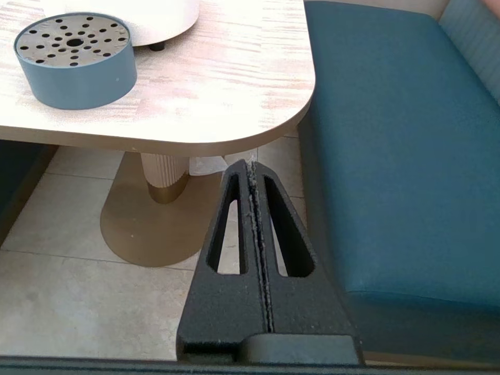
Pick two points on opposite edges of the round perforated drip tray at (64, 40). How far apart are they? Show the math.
True span: about 11.9 cm
Edges: (16, 45), (129, 35)
Span in pixels = sqrt((129 - 16)^2 + (45 - 35)^2) = 113 px
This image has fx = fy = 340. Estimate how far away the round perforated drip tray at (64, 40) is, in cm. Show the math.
Distance = focal length * true span / span in pixels = 340 * 11.9 / 113 = 35.8 cm
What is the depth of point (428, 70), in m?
0.993
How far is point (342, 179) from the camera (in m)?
0.715
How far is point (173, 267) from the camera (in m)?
1.034
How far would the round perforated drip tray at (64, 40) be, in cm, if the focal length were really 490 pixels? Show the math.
Distance = focal length * true span / span in pixels = 490 * 11.9 / 113 = 51.6 cm
